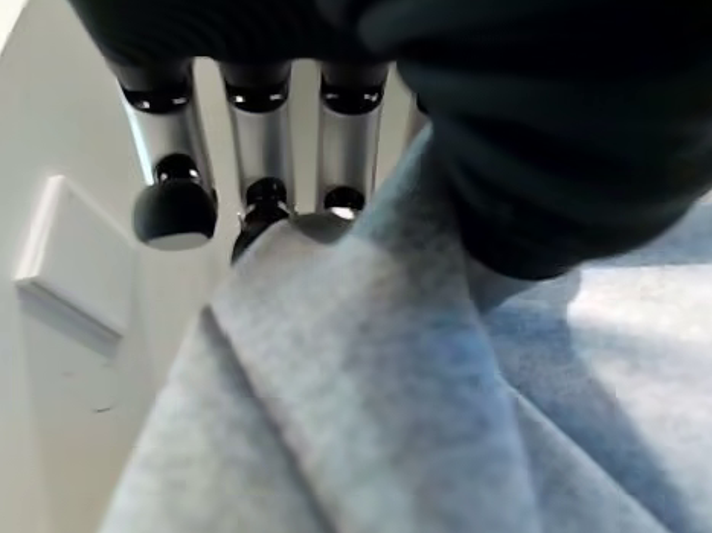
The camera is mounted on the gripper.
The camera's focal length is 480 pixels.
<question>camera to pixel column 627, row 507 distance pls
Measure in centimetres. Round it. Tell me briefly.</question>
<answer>The camera is 8 centimetres from pixel column 627, row 507.</answer>
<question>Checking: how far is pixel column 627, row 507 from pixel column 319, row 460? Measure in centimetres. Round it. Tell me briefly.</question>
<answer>That's roughly 6 centimetres.</answer>
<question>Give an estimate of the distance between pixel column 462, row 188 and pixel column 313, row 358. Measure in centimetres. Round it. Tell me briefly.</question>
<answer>Close to 4 centimetres.</answer>
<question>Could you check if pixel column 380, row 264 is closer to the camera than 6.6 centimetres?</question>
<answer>No</answer>
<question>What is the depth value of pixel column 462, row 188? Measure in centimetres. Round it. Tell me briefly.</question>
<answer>About 8 centimetres from the camera.</answer>
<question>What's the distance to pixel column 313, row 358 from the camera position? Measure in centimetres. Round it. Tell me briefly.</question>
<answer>About 8 centimetres.</answer>
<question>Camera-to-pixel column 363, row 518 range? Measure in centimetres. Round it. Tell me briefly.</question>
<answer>6 centimetres, roughly.</answer>
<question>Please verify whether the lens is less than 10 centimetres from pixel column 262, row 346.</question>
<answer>Yes</answer>
